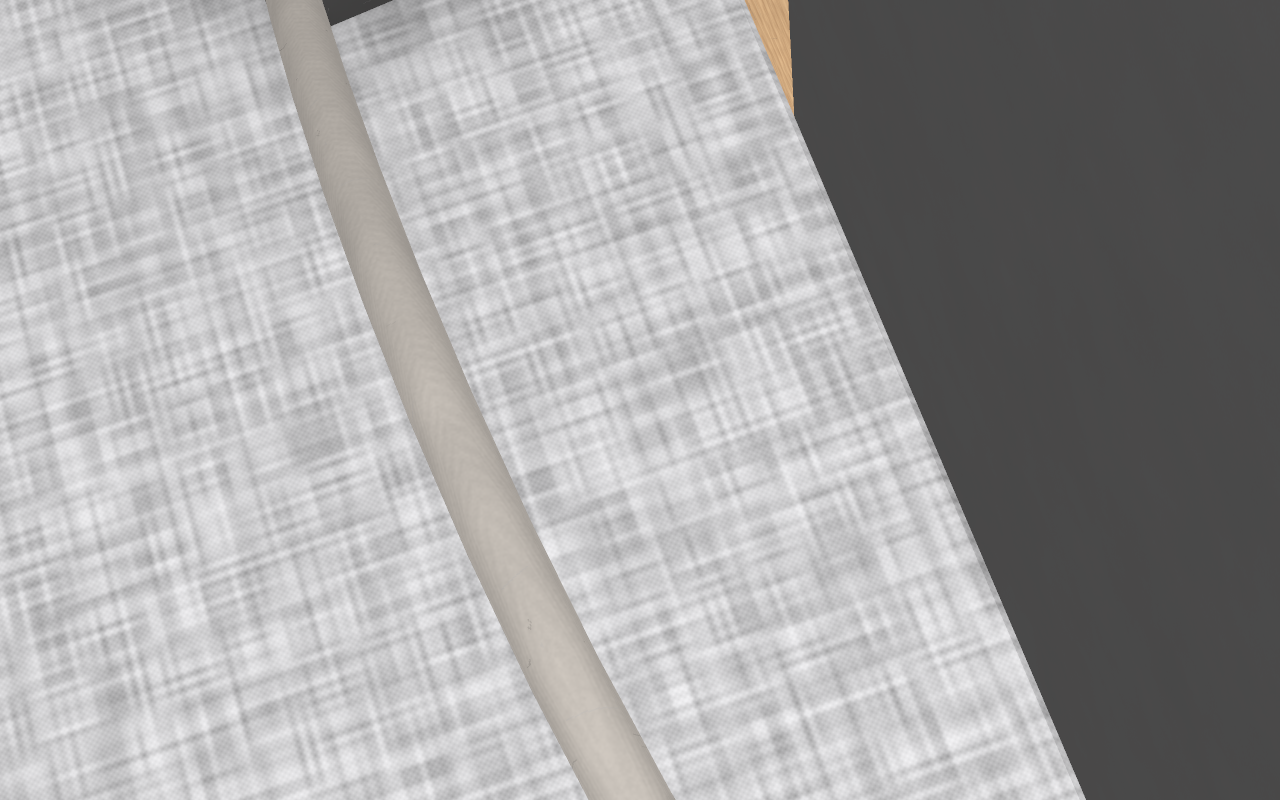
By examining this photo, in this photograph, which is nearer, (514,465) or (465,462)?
(465,462)

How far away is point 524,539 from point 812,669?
260 mm

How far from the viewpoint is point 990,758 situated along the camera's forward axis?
582mm

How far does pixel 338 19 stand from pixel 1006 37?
0.731ft

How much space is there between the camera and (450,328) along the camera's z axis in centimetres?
65.1

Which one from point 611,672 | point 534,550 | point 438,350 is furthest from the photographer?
point 611,672

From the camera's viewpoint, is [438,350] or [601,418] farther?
[601,418]

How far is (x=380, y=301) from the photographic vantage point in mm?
385

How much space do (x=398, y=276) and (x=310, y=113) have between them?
55 millimetres

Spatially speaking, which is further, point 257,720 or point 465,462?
point 257,720

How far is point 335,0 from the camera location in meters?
0.687

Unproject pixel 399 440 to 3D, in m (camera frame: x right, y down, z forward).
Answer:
(-0.073, 0.012, 0.637)

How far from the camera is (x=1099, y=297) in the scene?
2.299ft

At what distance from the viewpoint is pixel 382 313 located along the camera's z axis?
38.3 centimetres

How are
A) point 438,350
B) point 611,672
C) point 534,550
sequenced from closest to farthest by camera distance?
point 534,550 → point 438,350 → point 611,672

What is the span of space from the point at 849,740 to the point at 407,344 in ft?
0.842

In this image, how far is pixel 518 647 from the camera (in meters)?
0.345

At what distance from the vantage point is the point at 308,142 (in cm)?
42.2

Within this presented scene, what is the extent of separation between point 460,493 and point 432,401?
0.064 ft

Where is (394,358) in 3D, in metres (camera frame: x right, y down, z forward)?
(-0.044, -0.007, 0.378)

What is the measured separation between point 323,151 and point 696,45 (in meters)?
0.288

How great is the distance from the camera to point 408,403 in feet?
1.220

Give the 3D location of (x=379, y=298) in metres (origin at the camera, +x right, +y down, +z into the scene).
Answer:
(-0.048, -0.019, 0.385)
